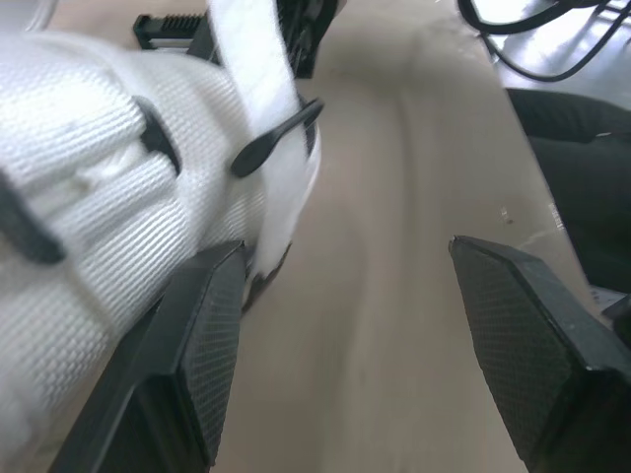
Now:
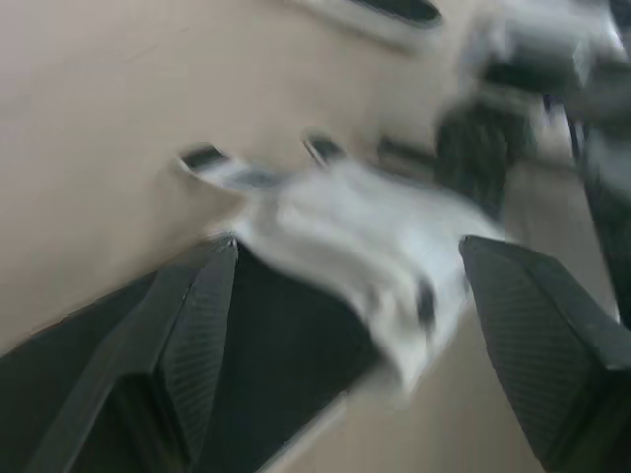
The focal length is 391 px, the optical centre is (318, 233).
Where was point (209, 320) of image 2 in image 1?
on the gripper
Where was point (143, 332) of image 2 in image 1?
on the gripper
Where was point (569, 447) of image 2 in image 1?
on the gripper
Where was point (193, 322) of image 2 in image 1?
on the gripper
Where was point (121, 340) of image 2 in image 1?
on the gripper
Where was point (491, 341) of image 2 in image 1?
on the gripper
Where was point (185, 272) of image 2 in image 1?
on the gripper
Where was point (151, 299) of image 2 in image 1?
on the gripper
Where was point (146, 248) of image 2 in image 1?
out of view
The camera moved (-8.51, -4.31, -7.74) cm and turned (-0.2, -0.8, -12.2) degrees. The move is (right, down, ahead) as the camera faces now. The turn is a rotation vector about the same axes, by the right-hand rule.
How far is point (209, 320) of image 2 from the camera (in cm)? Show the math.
In image 1: it moves with the camera, so can't triangulate
Estimated depth ≈ 7.9 cm
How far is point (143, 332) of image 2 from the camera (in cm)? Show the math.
In image 1: it moves with the camera, so can't triangulate
Estimated depth ≈ 6.2 cm
